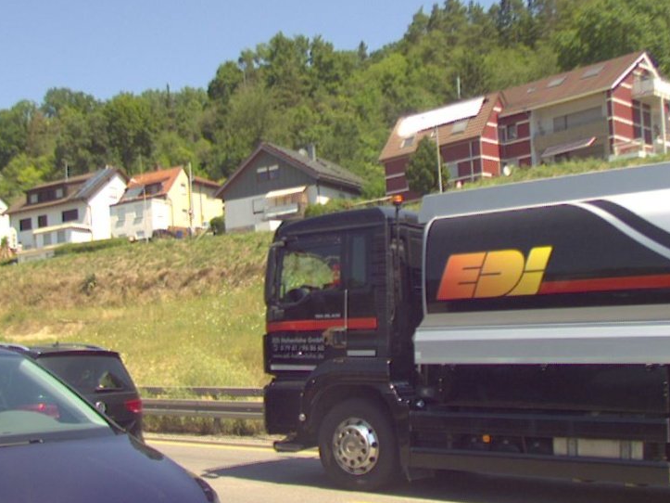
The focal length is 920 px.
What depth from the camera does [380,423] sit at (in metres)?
9.71

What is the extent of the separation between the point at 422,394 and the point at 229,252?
172 ft

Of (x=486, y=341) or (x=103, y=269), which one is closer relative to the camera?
(x=486, y=341)

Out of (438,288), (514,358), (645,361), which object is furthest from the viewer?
(438,288)

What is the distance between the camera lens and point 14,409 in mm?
5390

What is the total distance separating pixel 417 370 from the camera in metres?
9.57

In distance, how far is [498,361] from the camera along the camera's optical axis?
895 cm

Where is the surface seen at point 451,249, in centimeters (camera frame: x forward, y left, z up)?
(958, -116, 2)

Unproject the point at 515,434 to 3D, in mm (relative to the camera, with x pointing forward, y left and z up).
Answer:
(8867, -1700, -1685)

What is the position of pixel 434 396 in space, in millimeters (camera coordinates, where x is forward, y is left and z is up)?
(9767, -1028, -1484)

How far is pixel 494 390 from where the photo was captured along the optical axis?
9.08 metres

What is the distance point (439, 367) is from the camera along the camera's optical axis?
9.47 m

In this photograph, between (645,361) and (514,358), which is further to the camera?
(514,358)

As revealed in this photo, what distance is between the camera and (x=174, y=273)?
62.5 metres

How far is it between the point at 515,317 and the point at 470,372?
1.12 m

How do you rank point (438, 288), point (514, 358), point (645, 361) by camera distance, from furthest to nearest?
point (438, 288), point (514, 358), point (645, 361)

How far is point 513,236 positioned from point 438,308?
107 centimetres

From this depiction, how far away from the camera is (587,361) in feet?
27.9

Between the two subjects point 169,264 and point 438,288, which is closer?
point 438,288

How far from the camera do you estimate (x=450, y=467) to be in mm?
9310

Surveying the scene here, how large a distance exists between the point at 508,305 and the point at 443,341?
0.80 meters

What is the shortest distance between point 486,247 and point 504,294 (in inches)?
23.1

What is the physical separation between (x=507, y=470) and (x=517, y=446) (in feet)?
0.94
